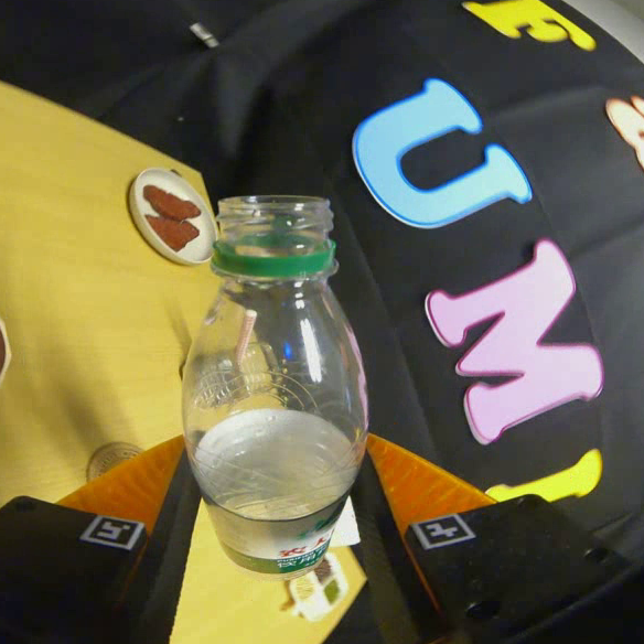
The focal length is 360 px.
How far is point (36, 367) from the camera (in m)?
0.308
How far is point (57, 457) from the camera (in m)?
0.265
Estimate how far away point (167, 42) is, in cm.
72.3
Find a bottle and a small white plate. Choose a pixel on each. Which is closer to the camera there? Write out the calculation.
Bottle: at (272, 372), depth ≈ 9.3 cm
Small white plate: at (164, 179), depth ≈ 64.9 cm
Depths: 9.3 < 64.9
Closer to the camera: bottle
